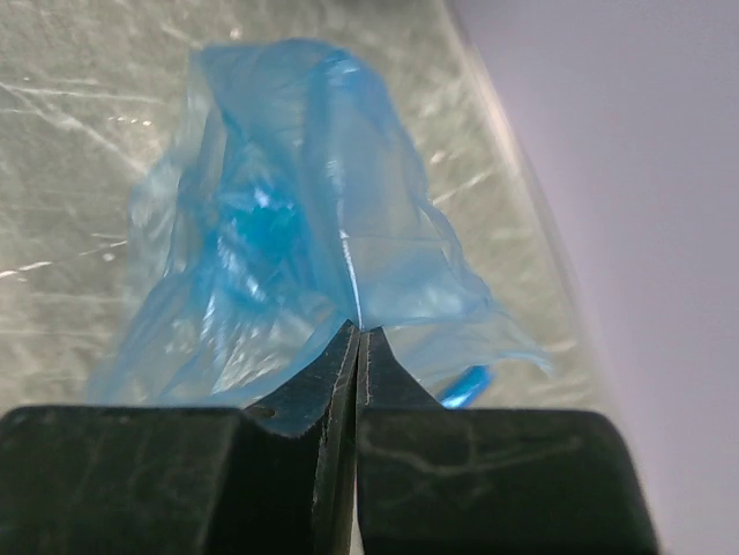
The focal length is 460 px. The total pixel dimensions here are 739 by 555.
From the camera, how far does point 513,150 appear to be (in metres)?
0.592

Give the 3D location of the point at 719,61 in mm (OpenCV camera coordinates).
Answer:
(293, -182, 385)

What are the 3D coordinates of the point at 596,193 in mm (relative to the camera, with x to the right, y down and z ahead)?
(255, -95, 527)

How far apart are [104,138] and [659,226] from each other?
0.546m

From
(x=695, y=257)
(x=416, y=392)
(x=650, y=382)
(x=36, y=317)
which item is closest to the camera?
(x=416, y=392)

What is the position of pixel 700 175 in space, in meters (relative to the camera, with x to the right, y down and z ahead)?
(0.304, -0.094, 0.424)

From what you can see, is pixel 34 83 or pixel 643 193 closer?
pixel 34 83

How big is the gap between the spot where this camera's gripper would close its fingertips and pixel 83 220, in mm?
338

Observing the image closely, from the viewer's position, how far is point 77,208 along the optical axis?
37.7 centimetres

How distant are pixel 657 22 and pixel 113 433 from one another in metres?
0.533

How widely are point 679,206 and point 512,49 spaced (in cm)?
27.5

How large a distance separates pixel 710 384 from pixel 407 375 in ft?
1.700

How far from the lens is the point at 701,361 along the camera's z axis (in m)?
0.475

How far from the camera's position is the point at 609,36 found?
0.457 metres

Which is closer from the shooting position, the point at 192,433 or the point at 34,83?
the point at 192,433

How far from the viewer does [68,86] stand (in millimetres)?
391

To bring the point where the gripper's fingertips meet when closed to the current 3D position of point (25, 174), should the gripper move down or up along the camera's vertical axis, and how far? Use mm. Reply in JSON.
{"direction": "up", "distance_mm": 101}

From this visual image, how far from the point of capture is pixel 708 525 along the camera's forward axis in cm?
51.7

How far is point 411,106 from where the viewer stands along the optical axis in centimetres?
53.7

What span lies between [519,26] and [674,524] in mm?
638

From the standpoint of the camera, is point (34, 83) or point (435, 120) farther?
point (435, 120)

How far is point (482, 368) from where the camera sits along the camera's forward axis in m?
0.488

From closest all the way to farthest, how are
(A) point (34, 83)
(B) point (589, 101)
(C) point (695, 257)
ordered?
1. (A) point (34, 83)
2. (C) point (695, 257)
3. (B) point (589, 101)

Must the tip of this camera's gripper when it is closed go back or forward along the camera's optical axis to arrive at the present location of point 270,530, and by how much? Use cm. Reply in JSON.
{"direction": "back", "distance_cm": 10.4}

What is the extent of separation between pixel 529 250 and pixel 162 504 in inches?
22.82

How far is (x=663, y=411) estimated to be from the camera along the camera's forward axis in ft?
1.739

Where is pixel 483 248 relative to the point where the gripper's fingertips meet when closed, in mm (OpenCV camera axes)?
(130, -50, 392)
